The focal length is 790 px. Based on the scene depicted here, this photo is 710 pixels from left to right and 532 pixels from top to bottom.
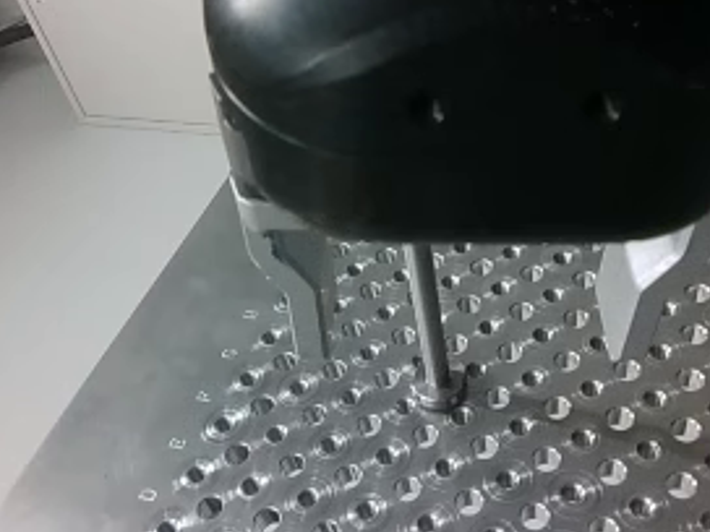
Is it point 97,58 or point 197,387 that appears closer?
point 197,387

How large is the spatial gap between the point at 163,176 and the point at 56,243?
239 millimetres

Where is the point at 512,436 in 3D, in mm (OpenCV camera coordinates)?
(51, 55, 252)

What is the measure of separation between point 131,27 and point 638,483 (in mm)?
1493

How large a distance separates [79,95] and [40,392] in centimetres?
71.7

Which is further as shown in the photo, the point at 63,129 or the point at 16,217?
the point at 63,129

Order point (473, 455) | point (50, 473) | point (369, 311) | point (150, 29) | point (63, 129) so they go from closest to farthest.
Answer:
point (473, 455) < point (50, 473) < point (369, 311) < point (150, 29) < point (63, 129)

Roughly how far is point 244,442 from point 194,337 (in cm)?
5.6

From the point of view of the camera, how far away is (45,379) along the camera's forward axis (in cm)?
128.5

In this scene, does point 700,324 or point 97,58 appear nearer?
point 700,324

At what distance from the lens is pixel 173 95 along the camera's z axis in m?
1.648

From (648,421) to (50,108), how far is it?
6.039 feet

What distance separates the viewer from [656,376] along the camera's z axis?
0.258 m

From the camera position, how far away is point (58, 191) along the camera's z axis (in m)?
1.634

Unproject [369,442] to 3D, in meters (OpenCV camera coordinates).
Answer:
(0.005, 0.059, 0.261)

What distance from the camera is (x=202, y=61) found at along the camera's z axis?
61.36 inches

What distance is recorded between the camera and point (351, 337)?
0.971 ft

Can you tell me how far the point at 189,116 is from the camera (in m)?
1.676

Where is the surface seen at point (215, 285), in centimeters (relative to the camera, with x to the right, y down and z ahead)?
(-5.7, 0.8, 32.9)

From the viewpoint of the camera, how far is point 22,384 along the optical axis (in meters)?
1.288

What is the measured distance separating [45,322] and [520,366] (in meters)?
1.249

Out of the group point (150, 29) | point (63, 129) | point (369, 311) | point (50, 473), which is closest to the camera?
point (50, 473)

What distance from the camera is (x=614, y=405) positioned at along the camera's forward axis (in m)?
0.253
